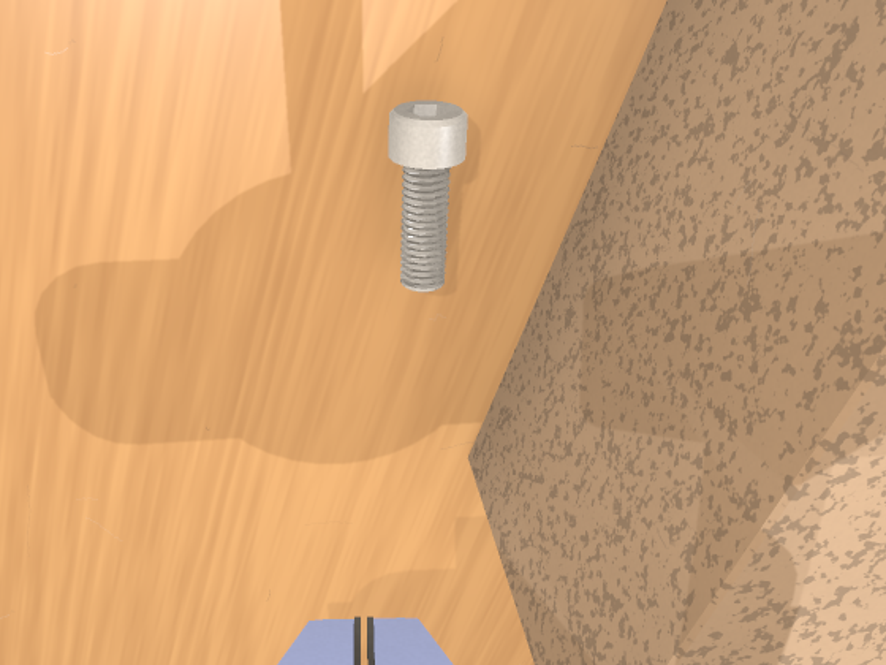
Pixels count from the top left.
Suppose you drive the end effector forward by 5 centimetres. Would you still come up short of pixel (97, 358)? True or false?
true
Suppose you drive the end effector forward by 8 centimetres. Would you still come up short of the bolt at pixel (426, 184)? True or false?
false
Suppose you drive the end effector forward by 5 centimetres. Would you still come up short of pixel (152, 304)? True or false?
true
